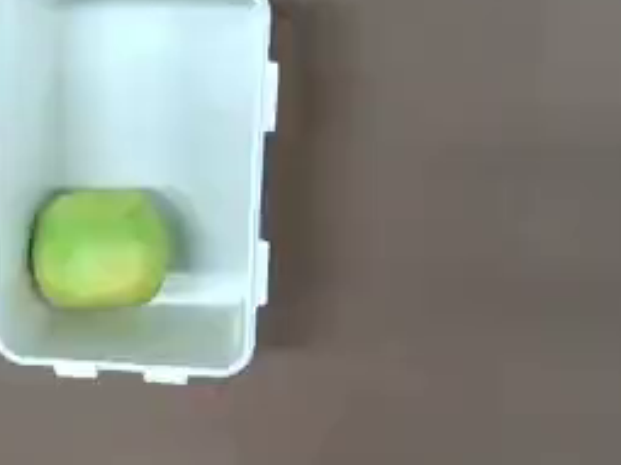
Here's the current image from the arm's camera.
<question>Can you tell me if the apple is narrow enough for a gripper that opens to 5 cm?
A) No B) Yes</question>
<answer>A</answer>
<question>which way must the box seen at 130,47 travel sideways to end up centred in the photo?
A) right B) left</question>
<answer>A</answer>
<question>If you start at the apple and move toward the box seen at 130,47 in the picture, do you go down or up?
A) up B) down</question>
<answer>A</answer>
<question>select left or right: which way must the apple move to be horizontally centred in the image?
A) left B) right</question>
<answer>B</answer>
